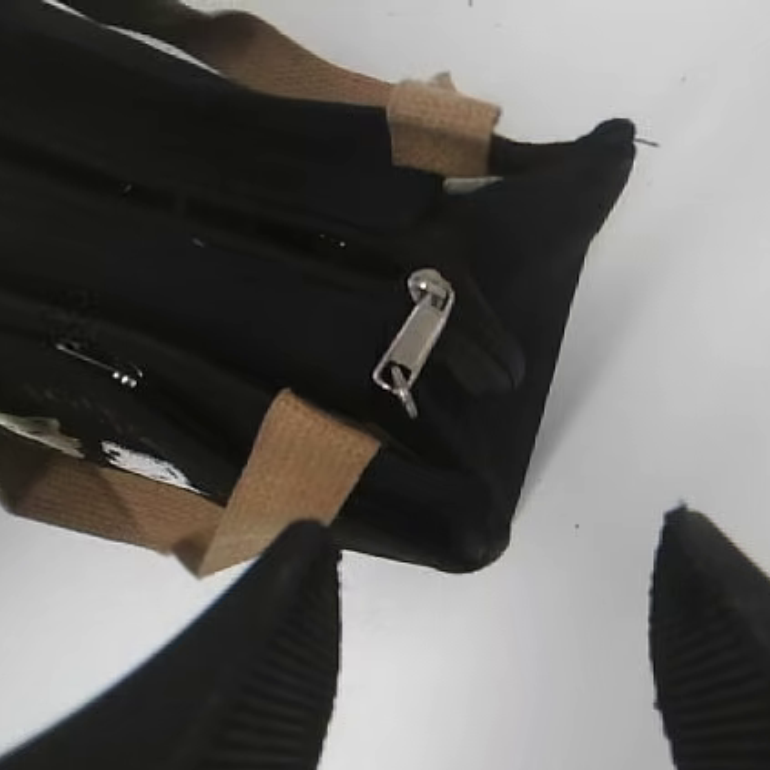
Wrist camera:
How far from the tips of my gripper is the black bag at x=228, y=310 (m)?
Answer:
0.111 m.
